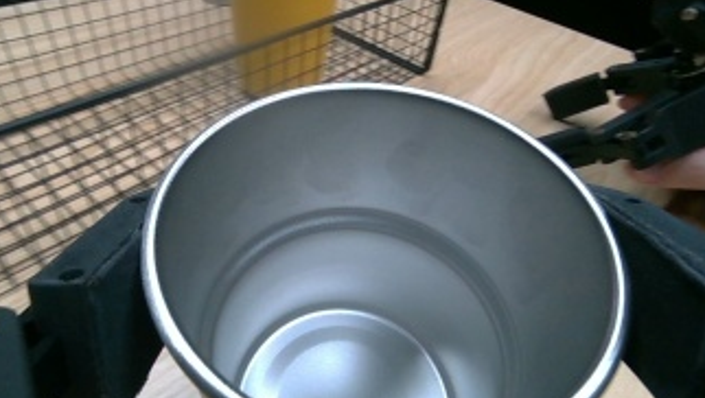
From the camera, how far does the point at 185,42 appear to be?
390 mm

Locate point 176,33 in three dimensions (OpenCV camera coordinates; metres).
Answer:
(-0.153, -0.143, 0.399)

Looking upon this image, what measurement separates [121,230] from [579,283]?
0.075 m

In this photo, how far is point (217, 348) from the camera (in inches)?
3.82

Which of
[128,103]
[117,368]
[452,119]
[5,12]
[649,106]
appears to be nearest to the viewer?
[117,368]

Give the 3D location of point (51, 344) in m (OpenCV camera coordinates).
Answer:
(-0.041, 0.020, 0.063)

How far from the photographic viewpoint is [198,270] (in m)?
0.086

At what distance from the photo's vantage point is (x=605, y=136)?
10.67 inches

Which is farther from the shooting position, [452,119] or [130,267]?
[452,119]

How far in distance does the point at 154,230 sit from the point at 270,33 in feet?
0.824

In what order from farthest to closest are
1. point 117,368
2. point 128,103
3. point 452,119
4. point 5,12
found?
1. point 5,12
2. point 128,103
3. point 452,119
4. point 117,368

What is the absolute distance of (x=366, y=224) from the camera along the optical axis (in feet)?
0.383

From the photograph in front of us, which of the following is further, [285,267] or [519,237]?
[285,267]

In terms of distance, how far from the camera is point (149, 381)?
0.605ft

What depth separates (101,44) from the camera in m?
0.369

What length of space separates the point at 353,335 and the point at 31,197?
0.206 metres

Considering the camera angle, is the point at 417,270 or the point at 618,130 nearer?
the point at 417,270

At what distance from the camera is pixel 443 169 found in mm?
99

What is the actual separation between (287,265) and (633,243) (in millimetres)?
73

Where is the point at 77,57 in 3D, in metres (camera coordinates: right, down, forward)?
(-0.212, -0.109, 0.352)

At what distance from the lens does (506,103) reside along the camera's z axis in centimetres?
37.8

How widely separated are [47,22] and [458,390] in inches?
17.27

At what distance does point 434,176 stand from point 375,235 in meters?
0.025
